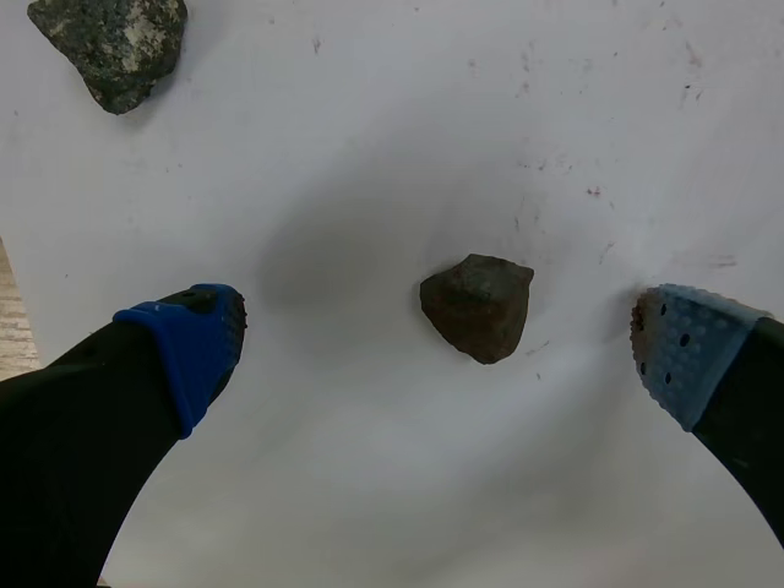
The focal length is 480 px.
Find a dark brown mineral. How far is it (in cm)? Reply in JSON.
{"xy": [478, 308], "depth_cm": 10.0}
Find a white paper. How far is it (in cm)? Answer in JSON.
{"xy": [369, 491], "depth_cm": 14.9}
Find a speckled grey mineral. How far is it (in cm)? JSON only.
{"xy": [112, 42], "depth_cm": 8.5}
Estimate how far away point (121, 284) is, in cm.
12.3
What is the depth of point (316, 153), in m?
0.108
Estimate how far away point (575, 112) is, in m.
0.101
